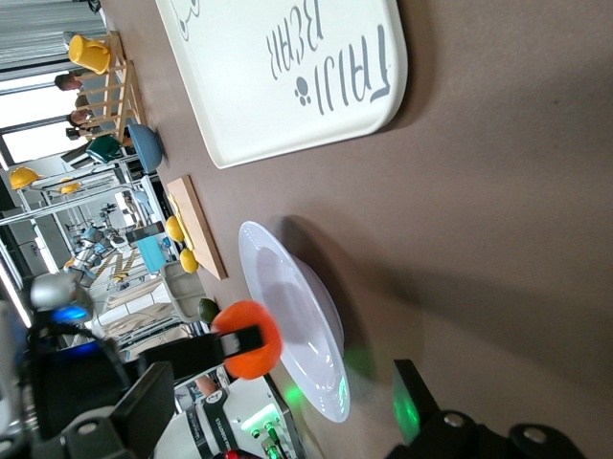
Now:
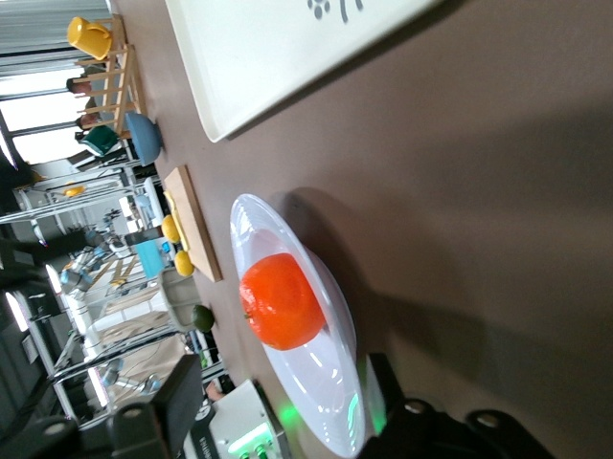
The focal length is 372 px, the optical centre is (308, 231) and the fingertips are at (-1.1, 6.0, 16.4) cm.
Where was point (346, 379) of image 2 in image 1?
[336, 363]
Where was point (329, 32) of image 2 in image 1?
[311, 116]
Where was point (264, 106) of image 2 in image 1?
[263, 154]
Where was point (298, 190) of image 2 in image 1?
[293, 217]
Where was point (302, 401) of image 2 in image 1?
[304, 381]
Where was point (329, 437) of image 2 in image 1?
[325, 407]
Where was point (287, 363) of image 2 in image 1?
[290, 352]
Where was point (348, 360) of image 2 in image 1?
[336, 348]
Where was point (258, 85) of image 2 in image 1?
[257, 134]
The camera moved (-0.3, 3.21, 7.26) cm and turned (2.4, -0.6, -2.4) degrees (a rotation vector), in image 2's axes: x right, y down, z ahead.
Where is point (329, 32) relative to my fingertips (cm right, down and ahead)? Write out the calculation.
Same point in image 1: (311, 116)
Lens distortion: small
With the camera's turn undone = (311, 116) rotated by (-2.4, 0.6, 2.4) degrees = (319, 133)
Parallax in y = 133 - 32 = 101 px
Pixels from centre = 133 - 231 = -98 px
Depth = (focal length * move down - pixels from centre * move ahead) / parallax = (372 * 3.21 - (-98) * 7.26) / 101 = (1194.12 - (-711.48)) / 101 = 1905.6 / 101 = 18.9 cm
Right of the camera = (x - centre x) * depth / focal length = (329 - 308) * 18.9 / 372 = 1.1 cm
Down from the camera = (y - centre y) * depth / focal length = (32 - 231) * 18.9 / 372 = -10.1 cm
From the fingertips = (right, down, depth) - fingertips = (1.1, -10.1, 18.9) - (-1.1, 6.0, 16.4) = (2.2, -16.1, 2.5) cm
Between the fingers? no
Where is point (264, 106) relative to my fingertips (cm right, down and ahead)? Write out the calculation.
Same point in image 1: (263, 154)
Lens distortion: small
With the camera's turn undone = (263, 154) rotated by (-2.4, 0.6, 2.4) degrees = (270, 168)
Parallax in y = 168 - 106 = 62 px
Pixels from centre = 168 - 231 = -63 px
Depth = (focal length * move down - pixels from centre * move ahead) / parallax = (372 * 3.21 - (-63) * 7.26) / 62 = (1194.12 - (-457.38)) / 62 = 1651.5 / 62 = 26.6 cm
Right of the camera = (x - centre x) * depth / focal length = (264 - 308) * 26.6 / 372 = -3.1 cm
Down from the camera = (y - centre y) * depth / focal length = (106 - 231) * 26.6 / 372 = -8.9 cm
From the fingertips = (right, down, depth) - fingertips = (-3.1, -8.9, 26.6) - (-1.1, 6.0, 16.4) = (-2.0, -14.9, 10.2) cm
Between the fingers? no
